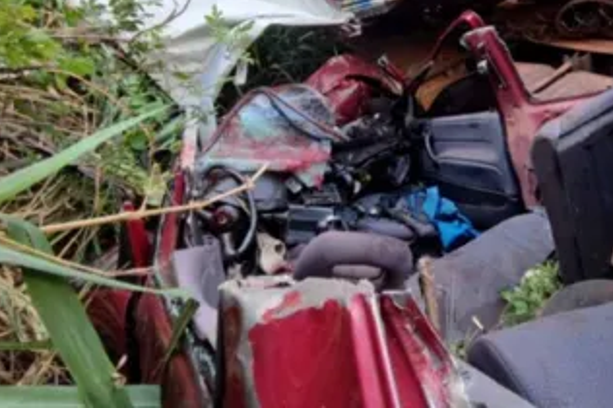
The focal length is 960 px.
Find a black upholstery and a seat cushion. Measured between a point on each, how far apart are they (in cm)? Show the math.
Black upholstery: pixel (600, 177), depth ≈ 246.0 cm
Seat cushion: pixel (485, 274), depth ≈ 300.8 cm
Gap across the image ≈ 41.6 cm
Depth gap = 300.8 − 246.0 = 54.8 cm
Total distance = √(gap across the image² + depth gap²) = √(41.6² + 54.8²) = 68.8 cm
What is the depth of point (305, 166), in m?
3.570
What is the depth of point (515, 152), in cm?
363.4
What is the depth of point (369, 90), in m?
4.398
